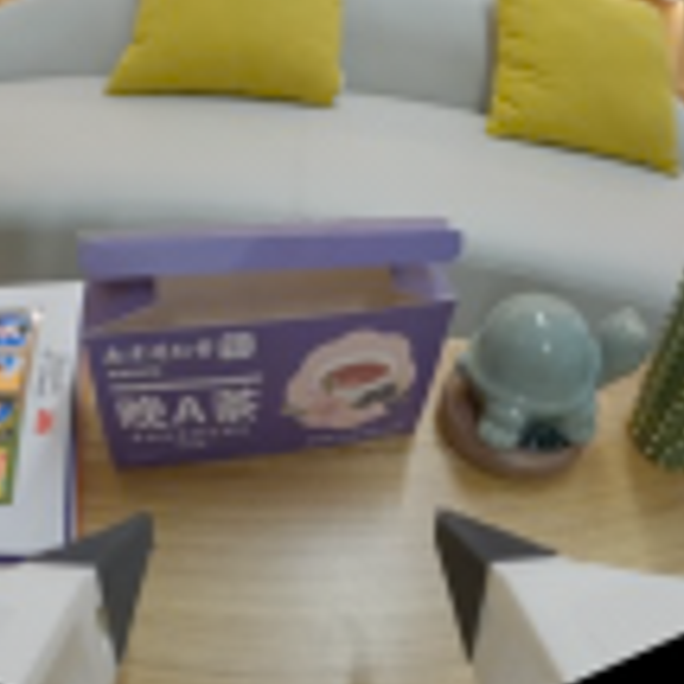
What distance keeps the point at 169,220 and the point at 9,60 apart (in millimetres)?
723

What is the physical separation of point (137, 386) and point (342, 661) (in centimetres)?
14.5

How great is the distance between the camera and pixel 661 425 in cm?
28.3

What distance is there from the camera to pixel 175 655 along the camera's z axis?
19.3cm

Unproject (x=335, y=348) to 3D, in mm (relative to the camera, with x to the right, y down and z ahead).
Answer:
(-3, 3, 242)

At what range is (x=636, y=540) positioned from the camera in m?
0.257

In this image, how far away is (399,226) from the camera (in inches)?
8.92

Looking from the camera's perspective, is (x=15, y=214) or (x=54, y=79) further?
(x=54, y=79)

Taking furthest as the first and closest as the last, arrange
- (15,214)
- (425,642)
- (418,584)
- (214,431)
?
(15,214), (214,431), (418,584), (425,642)

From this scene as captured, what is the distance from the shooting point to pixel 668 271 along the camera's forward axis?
643 millimetres

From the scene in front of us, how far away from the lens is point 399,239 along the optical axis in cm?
22.5

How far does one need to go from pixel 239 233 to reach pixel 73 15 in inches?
41.83

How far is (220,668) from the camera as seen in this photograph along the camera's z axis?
19.3 cm

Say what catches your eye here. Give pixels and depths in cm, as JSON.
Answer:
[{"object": "purple box", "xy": [271, 348], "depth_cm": 23.2}, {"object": "wooden table", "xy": [284, 540], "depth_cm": 24.6}, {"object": "grey-green round ornament", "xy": [533, 373], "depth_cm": 25.7}]

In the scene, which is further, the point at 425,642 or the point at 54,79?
the point at 54,79

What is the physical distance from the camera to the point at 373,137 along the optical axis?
0.827 meters

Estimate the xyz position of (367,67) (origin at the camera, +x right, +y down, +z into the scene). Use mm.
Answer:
(59, -528, 992)

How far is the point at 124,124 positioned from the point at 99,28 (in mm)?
377
